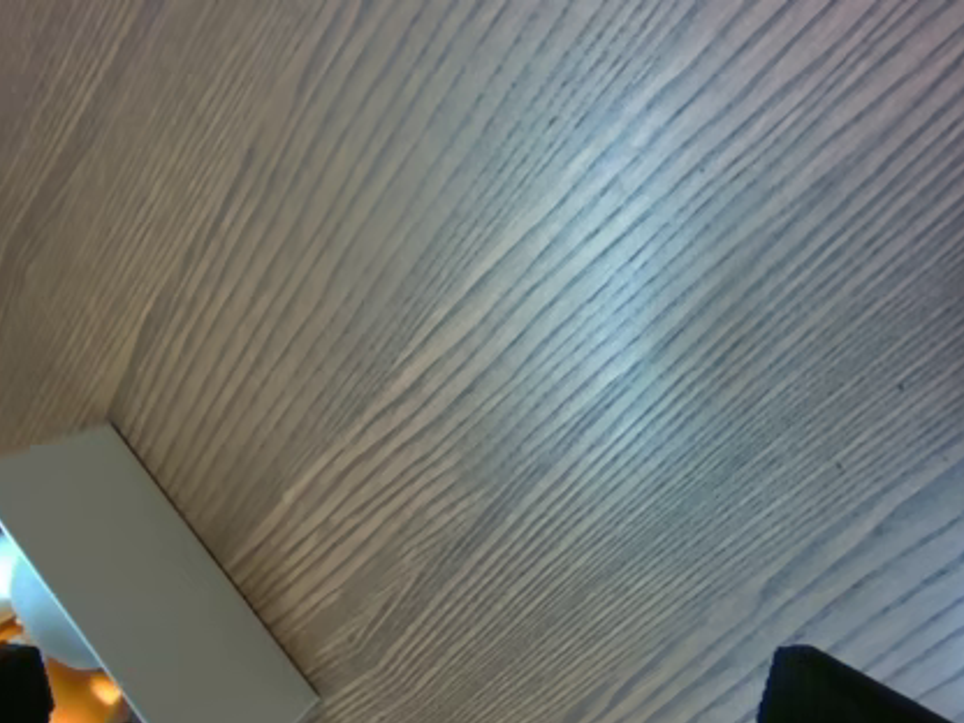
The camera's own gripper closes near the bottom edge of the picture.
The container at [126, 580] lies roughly 0.297 metres from the fingertips.
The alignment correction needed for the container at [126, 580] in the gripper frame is 0.130 metres to the left and 0.150 metres down.
